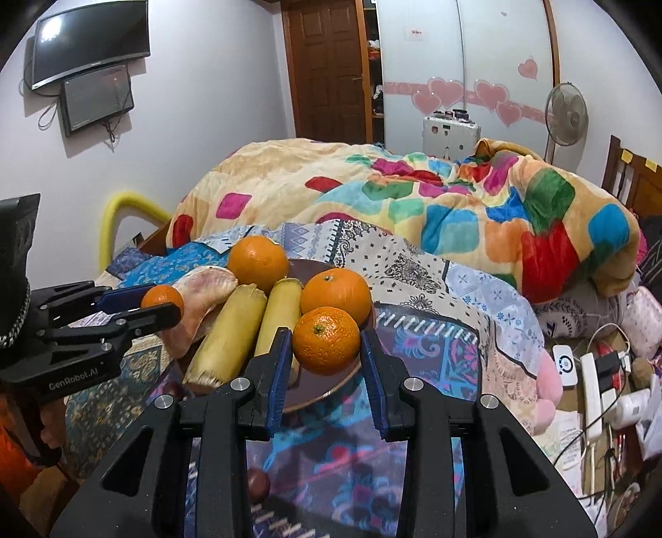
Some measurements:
Depth estimate for the spot at pixel (217, 78), please. In m, please. Roughly is fine. Just the number.
=> 1.4
I'm trying to figure out if the spot at pixel (201, 140) or the dark fruit at (259, 484) is closer to the camera. Which?
=> dark fruit at (259, 484)
is the spot at pixel (413, 110) more distant from the lens than the spot at pixel (399, 205)
=> Yes
Estimate the distance from the camera to the spot at pixel (210, 67). In m, please. Roughly is fine. Just the number.
=> 1.3
